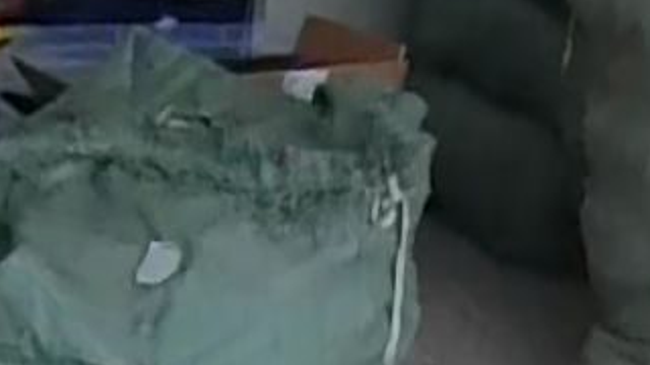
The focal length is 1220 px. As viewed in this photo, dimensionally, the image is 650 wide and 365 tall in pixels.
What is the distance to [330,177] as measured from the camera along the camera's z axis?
1.333 metres

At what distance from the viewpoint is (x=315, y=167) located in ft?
4.382

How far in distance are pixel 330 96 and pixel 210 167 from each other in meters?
0.185

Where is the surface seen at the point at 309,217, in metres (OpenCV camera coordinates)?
(-0.016, 0.038, 1.316)

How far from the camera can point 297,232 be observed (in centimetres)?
131.7

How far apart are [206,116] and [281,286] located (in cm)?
27.8

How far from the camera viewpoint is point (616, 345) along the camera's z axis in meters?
1.595

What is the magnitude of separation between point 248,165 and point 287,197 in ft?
0.190

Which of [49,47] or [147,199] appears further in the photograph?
[49,47]

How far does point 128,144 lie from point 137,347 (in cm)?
25.5

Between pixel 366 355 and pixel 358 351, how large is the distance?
0.037ft

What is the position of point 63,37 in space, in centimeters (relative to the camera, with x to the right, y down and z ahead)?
(-37.7, -21.2, 181.9)

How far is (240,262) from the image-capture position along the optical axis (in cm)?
130.2

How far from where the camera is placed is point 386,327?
4.447 feet

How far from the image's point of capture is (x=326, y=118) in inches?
56.69

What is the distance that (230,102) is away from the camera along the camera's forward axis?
1459 millimetres

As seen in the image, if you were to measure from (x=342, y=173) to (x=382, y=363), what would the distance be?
22.4 cm

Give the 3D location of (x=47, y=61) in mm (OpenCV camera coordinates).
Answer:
(-406, -178, 1845)

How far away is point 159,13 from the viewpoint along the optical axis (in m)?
1.913

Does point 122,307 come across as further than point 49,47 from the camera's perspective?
No
